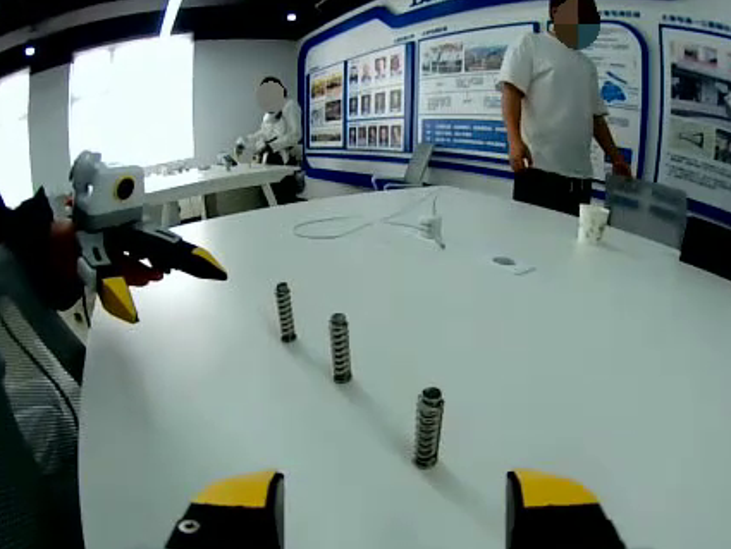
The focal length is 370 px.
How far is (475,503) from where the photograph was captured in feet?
0.571

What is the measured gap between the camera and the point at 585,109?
1128 millimetres

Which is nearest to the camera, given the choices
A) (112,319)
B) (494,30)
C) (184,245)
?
(184,245)

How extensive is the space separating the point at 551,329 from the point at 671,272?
0.450m

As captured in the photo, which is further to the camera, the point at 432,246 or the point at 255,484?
the point at 432,246

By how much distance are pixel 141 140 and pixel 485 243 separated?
4537 millimetres

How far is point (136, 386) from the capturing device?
277mm

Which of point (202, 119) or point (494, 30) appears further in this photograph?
point (202, 119)

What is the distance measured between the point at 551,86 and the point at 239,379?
4.590 feet

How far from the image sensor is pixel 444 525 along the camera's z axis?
16.2 cm

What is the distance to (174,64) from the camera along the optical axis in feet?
11.737

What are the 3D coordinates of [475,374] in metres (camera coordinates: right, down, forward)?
(0.094, 0.086, 0.294)

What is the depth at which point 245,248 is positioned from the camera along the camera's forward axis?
25.57 inches

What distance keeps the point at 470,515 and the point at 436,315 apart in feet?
0.810

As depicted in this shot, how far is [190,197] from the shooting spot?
2.091m

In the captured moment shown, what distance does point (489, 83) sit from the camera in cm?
228.5

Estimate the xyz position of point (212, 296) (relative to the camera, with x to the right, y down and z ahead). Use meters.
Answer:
(-0.204, 0.027, 0.453)

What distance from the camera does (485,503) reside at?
17.3 centimetres

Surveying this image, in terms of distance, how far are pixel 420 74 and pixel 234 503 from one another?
333.4 centimetres

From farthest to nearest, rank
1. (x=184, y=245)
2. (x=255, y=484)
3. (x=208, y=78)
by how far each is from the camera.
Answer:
1. (x=208, y=78)
2. (x=184, y=245)
3. (x=255, y=484)

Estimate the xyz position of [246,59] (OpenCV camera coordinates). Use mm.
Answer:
(-1672, -2961, 4165)

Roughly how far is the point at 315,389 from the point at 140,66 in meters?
4.903

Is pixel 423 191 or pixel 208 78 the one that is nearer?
pixel 423 191
